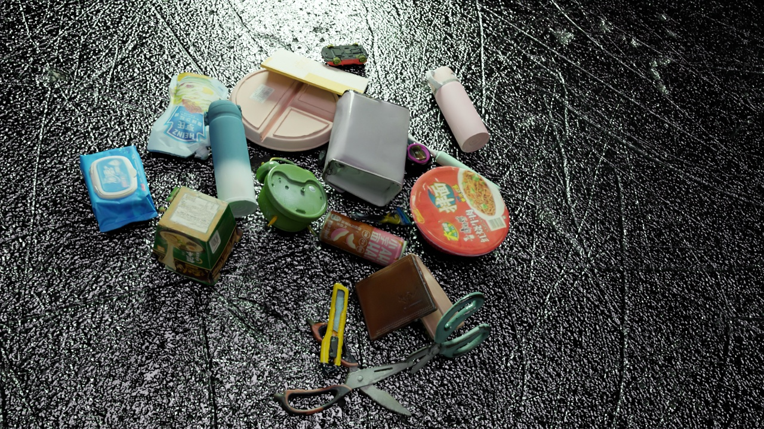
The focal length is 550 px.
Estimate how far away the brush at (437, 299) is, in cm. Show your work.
Opposite edges: (419, 256), (432, 338)
True span across the line of sight ≈ 13.9 cm
Span in the image = √((432 - 419)² + (338 - 256)²) = 83 px
Distance from the camera = focal length × true span / span in the image = 550 × 13.9 / 83 = 92.1 cm
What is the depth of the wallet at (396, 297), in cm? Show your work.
Opposite edges: (362, 311), (425, 282)
True span across the line of sight ≈ 11.4 cm
Span in the image = √((425 - 362)² + (311 - 282)²) = 69 px
Distance from the camera = focal length × true span / span in the image = 550 × 11.4 / 69 = 90.9 cm
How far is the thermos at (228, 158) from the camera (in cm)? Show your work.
Opposite edges: (221, 100), (240, 217)
True span across the line of sight ≈ 21.1 cm
Span in the image = √((240 - 221)² + (217 - 100)²) = 119 px
Distance from the camera = focal length × true span / span in the image = 550 × 21.1 / 119 = 97.5 cm
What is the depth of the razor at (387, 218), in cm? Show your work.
Opposite edges: (349, 216), (412, 221)
True span across the line of sight ≈ 11.2 cm
Span in the image = √((412 - 349)² + (221 - 216)²) = 63 px
Distance from the camera = focal length × true span / span in the image = 550 × 11.2 / 63 = 97.8 cm
